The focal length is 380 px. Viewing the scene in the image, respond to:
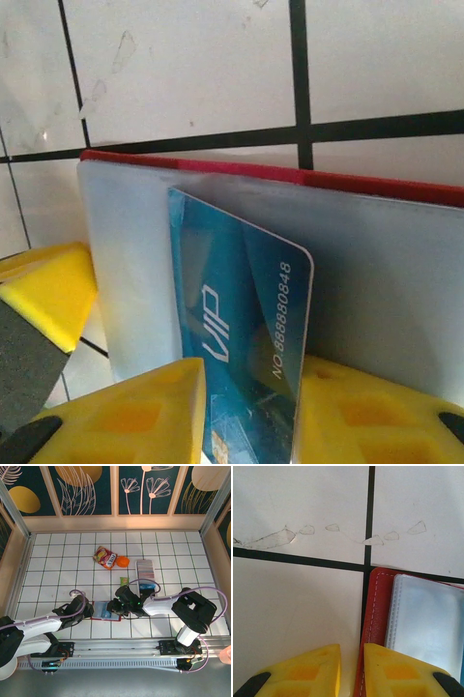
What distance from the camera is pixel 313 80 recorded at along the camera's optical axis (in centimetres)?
7.9

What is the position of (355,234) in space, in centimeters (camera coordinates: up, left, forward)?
(0.0, -2.3, 7.2)

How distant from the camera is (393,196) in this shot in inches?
2.88

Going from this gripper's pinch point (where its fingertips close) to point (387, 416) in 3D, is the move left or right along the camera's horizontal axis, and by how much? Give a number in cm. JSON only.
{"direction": "right", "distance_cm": 2.4}

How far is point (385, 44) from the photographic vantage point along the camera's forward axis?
68 millimetres

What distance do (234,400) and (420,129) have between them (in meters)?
0.073

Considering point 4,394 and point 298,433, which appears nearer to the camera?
point 298,433

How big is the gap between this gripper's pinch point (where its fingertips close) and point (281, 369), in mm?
17

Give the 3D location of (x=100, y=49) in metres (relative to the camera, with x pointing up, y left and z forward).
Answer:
(0.061, 0.044, 0.129)

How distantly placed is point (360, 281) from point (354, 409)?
0.023 metres

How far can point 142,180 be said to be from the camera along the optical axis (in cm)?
11.6

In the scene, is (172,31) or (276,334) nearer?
(276,334)

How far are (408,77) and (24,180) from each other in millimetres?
204

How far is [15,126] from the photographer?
0.649 feet

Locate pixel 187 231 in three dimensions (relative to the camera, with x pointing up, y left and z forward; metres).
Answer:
(0.000, 0.011, 0.095)

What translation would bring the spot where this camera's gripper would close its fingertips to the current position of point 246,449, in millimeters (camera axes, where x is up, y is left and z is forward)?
(-20, 0, 3)

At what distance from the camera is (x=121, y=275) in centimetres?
14.0

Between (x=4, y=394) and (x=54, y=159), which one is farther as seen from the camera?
(x=54, y=159)

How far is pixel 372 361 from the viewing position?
0.076m

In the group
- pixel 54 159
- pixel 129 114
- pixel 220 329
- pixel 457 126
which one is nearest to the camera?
pixel 457 126

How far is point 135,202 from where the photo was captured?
0.121m

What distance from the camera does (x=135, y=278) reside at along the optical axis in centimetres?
13.3

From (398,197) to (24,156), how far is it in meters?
0.193

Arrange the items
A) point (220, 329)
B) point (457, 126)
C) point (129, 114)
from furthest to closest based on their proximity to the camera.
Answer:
point (129, 114) > point (220, 329) > point (457, 126)

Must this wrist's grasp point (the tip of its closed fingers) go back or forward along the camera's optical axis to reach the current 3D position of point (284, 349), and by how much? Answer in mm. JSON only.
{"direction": "back", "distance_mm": 17}

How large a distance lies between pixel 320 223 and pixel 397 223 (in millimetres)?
15
